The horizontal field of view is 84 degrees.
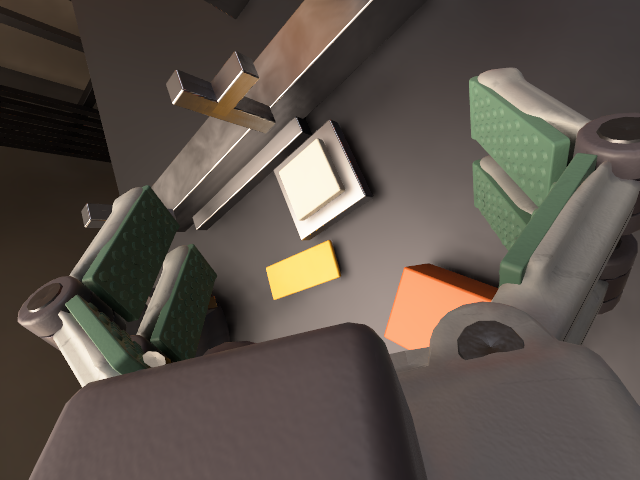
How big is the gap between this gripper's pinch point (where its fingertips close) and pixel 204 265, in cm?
5.8

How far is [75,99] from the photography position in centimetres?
214.0

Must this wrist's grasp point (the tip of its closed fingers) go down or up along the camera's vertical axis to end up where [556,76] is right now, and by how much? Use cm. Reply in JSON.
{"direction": "up", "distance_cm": 9.9}

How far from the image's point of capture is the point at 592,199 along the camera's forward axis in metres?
0.064

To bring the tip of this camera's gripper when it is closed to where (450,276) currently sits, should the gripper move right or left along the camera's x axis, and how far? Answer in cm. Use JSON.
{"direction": "right", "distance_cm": 10.1}

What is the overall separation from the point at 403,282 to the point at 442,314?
0.119 ft

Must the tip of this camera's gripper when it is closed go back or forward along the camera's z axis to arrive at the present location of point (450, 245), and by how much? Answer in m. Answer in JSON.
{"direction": "forward", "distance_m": 0.165}

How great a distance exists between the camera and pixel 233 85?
28.3 cm

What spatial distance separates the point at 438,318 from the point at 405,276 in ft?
0.125

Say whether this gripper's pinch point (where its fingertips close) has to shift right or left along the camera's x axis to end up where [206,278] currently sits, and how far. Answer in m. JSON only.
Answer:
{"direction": "left", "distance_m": 0.048}

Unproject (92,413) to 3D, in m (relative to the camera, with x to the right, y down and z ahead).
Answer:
(-0.020, 0.015, 0.031)

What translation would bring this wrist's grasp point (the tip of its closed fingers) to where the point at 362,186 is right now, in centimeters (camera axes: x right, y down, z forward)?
(4.0, -3.2, 19.6)

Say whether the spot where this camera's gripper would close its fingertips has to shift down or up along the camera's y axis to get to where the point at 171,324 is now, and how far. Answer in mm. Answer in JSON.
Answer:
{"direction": "down", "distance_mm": 46}

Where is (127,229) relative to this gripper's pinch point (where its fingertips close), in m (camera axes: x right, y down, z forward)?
(-0.060, 0.014, -0.023)

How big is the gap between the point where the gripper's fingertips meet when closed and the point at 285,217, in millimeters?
284

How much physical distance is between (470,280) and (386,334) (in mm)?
78

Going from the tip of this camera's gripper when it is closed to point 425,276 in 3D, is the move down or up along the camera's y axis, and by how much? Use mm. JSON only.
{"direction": "down", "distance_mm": 44}

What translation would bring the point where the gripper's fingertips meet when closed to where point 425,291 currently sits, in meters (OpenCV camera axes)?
(0.078, 0.055, 0.127)

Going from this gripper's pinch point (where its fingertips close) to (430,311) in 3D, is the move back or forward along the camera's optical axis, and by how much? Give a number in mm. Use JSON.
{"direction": "forward", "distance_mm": 125}

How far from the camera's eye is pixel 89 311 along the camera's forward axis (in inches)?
3.30
